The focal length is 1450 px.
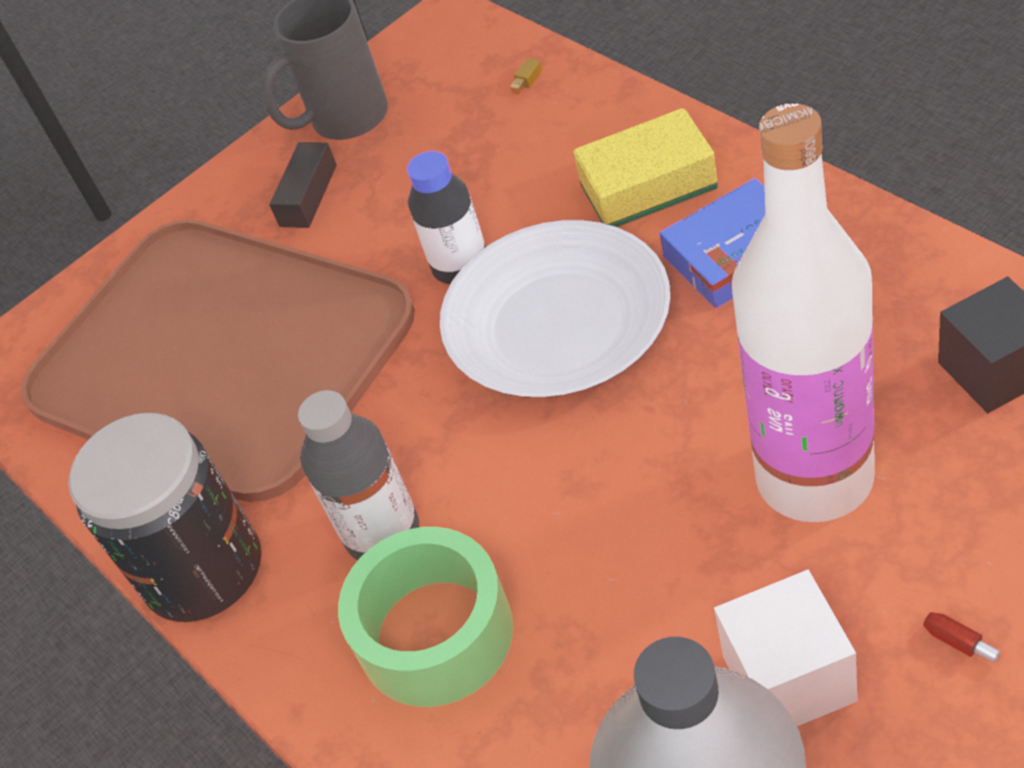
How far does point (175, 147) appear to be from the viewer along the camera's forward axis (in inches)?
101.53

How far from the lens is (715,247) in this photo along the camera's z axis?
1049mm

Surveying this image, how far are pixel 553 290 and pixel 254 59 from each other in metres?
1.77

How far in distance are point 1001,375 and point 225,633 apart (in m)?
0.53

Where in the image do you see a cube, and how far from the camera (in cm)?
(986, 344), 91.6 cm

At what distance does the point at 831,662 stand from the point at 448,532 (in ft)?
0.83

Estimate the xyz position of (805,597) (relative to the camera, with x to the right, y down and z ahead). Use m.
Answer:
(0.167, 0.121, 0.824)

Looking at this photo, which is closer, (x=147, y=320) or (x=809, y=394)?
(x=809, y=394)

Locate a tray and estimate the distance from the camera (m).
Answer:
(221, 347), 1.120 m

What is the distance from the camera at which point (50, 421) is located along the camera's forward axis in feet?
3.62

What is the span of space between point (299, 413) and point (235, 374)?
231 mm

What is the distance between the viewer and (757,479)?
36.79 inches

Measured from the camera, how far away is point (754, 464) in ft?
3.05

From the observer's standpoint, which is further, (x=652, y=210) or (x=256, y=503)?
(x=652, y=210)

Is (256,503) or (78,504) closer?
(78,504)

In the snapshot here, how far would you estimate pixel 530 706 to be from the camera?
0.88 meters

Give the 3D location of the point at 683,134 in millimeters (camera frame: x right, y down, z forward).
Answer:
(132, -192, 1114)

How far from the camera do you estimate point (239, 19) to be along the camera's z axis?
2.79m

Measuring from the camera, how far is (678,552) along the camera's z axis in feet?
3.04
